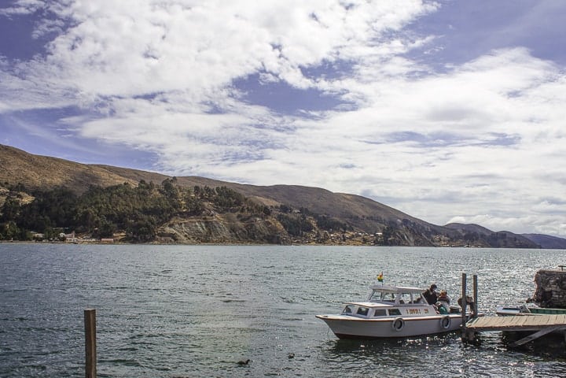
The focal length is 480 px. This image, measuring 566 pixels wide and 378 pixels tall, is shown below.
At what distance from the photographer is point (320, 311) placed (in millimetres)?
49125

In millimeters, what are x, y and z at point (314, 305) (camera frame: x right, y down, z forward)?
(3498, 12826, 53062)

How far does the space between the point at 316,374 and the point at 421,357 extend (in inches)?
333

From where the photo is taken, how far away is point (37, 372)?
26484mm

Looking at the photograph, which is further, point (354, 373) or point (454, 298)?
point (454, 298)

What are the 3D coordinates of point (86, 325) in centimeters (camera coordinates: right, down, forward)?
(-816, 567, 2009)

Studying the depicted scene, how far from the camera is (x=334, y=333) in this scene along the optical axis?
117ft

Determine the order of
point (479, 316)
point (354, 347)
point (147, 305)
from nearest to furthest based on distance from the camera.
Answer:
1. point (354, 347)
2. point (479, 316)
3. point (147, 305)

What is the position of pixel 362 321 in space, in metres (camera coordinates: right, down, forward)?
(5.69, 9.45, 34.47)

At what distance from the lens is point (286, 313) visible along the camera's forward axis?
156ft

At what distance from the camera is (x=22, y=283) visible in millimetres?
64312

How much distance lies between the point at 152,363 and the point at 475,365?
20023mm

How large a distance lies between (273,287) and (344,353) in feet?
128

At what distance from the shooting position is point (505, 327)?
3344 cm

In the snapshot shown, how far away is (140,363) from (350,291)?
43411mm

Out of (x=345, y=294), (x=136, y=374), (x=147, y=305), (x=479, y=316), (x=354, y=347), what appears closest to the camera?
(x=136, y=374)

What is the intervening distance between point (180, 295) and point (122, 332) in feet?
72.8

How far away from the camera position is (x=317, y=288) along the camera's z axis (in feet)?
232

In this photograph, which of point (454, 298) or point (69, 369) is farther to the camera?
point (454, 298)

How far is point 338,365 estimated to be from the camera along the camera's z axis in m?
29.8

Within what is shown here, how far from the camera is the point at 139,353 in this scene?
102 feet

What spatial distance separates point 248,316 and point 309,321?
6014 millimetres

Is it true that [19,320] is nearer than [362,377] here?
No
